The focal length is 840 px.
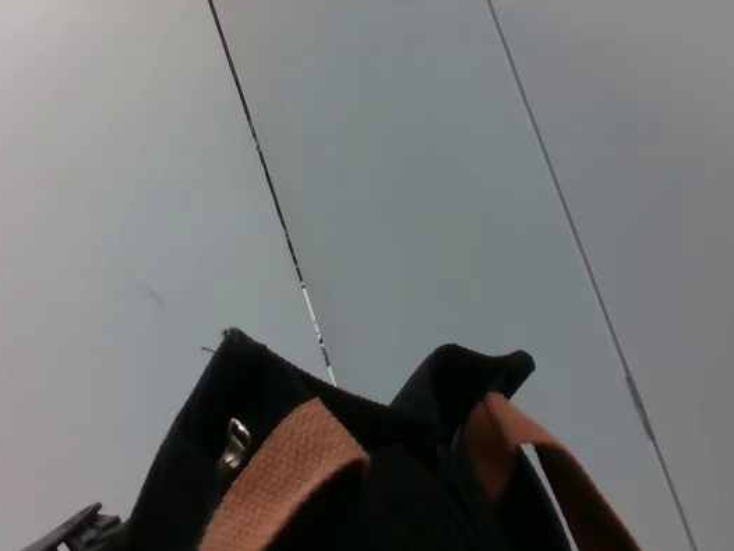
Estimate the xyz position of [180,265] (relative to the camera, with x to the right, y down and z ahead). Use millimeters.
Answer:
(-191, -10, 880)

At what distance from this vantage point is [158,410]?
0.84m

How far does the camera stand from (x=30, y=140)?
83.4 centimetres

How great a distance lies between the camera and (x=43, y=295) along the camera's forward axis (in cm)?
80.9

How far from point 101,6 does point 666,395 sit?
0.68 meters

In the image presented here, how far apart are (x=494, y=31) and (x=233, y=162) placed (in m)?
0.37

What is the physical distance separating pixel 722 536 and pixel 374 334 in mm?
391

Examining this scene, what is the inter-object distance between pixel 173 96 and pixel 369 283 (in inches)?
11.63

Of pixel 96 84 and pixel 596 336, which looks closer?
pixel 596 336

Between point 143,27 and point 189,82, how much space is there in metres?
0.07

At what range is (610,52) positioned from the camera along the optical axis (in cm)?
59.1

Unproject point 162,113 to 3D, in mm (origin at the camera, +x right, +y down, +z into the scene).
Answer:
(-217, -172, 908)

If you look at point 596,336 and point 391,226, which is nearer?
point 596,336

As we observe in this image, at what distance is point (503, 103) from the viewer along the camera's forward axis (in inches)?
26.70

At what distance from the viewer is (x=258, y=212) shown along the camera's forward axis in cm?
93.8

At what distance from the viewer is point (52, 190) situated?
2.736ft

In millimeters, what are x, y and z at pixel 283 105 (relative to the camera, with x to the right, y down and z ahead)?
(-89, -184, 912)

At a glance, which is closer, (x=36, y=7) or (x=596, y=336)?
(x=596, y=336)

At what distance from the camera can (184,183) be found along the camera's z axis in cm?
90.2

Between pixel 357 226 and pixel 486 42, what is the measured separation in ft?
0.83

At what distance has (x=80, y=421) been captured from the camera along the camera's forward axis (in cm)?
80.0
